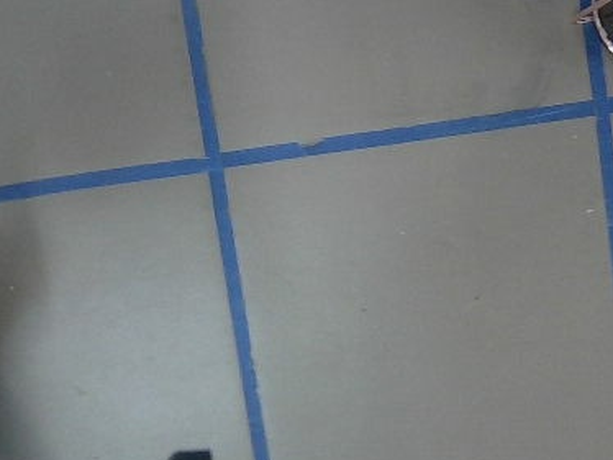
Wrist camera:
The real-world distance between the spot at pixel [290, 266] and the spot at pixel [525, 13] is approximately 0.215 metres.
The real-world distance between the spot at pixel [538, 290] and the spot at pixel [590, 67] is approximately 0.143 metres.
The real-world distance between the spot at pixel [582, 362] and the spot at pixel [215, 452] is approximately 0.244 metres.
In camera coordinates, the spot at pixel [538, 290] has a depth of 0.471 metres.
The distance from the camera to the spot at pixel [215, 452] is 0.514 metres.
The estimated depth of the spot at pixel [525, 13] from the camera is 0.445 metres.
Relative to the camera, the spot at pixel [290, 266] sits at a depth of 0.489 metres.
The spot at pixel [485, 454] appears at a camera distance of 0.491 metres.
